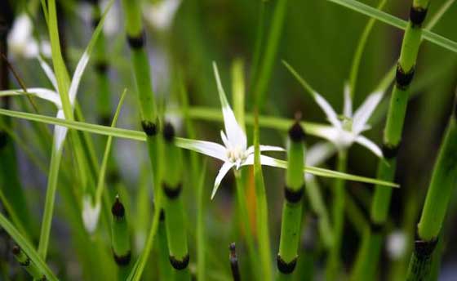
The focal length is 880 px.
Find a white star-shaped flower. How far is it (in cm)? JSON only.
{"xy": [230, 141], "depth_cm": 49.4}
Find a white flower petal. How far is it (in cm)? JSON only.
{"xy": [229, 118], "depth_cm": 49.7}
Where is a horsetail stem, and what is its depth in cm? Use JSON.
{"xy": [175, 206], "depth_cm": 44.5}
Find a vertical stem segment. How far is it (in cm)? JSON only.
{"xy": [120, 234], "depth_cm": 48.2}
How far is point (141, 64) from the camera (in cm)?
43.9
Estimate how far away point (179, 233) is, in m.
0.459
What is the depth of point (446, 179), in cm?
45.2
